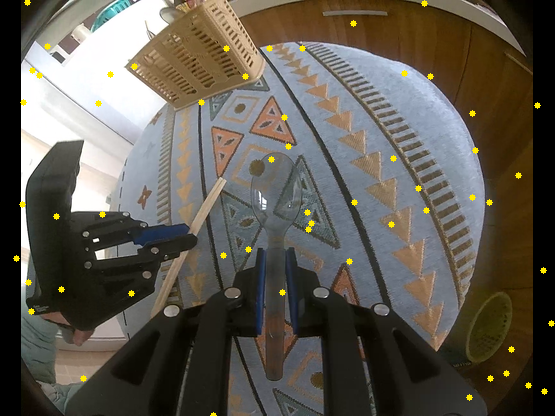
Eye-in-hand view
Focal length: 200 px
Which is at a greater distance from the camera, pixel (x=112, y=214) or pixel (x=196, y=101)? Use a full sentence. Seen from the camera, of pixel (x=112, y=214) and pixel (x=196, y=101) the further one is pixel (x=196, y=101).
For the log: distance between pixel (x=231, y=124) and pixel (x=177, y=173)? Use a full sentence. A straight line from pixel (x=231, y=124) to pixel (x=177, y=173) would be 9.7 cm long.
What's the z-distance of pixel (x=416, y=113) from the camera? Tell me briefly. The photo places pixel (x=416, y=113) at a depth of 14.5 cm.
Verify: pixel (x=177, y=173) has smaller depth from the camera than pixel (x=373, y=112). Nope
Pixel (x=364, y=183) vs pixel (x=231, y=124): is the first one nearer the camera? Yep
